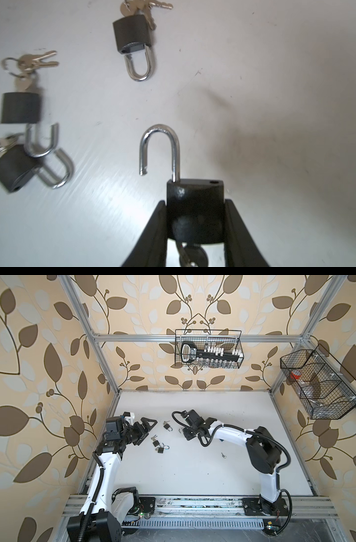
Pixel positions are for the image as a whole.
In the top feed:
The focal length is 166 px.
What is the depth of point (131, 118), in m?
0.16
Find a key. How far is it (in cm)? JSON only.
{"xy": [193, 255], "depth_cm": 8.8}
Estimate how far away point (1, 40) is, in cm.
17.8
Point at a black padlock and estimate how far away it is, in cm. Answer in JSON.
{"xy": [195, 214], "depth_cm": 8.5}
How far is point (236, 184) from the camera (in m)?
0.15
